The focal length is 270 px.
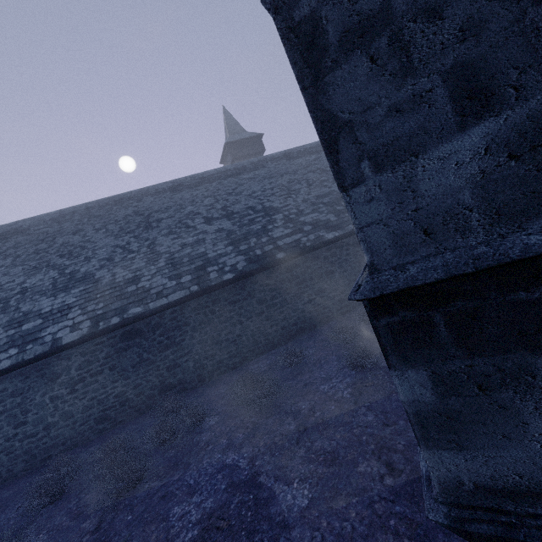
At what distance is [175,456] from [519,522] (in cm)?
545

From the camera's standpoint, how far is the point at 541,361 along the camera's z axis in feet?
5.96

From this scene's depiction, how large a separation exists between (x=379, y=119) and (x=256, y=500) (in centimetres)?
472

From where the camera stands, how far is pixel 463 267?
1.85m

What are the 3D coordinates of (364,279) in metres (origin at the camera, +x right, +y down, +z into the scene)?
(0.78, 0.07, 2.27)

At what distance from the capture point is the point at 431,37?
69.7 inches

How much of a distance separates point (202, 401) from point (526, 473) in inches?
249

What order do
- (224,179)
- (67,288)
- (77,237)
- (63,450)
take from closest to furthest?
(63,450)
(67,288)
(77,237)
(224,179)

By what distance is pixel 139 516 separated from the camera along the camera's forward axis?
427 cm

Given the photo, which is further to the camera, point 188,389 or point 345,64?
point 188,389

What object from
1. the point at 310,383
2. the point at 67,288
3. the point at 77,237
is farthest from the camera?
the point at 77,237

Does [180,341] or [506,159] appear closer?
[506,159]

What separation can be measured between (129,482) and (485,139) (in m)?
6.86

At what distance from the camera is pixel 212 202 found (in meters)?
13.2

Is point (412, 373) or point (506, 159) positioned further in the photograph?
point (412, 373)

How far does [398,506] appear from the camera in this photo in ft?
9.70

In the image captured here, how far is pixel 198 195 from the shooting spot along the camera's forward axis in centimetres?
1395

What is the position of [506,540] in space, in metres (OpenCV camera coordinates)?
(1.79, 2.05, 2.06)

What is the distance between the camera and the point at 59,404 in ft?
25.2

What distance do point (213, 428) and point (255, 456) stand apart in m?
1.72

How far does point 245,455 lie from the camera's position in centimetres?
472

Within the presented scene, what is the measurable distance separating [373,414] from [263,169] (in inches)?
562

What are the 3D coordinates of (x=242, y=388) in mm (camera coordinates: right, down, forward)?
(-671, 2774, 6410)
